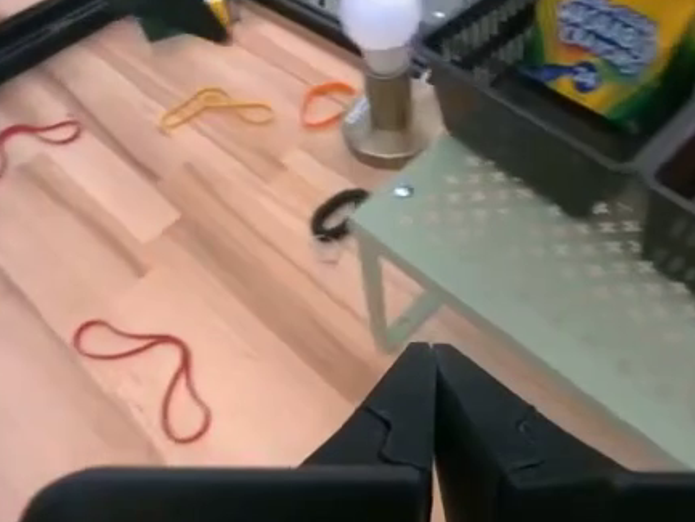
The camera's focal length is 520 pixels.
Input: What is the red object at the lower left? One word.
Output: Band
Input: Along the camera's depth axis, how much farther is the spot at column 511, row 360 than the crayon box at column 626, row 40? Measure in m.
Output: 0.127
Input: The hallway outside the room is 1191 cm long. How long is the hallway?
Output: It is 1191 cm long.
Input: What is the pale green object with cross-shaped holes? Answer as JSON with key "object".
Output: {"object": "shelf"}
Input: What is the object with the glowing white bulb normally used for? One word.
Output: Lighting
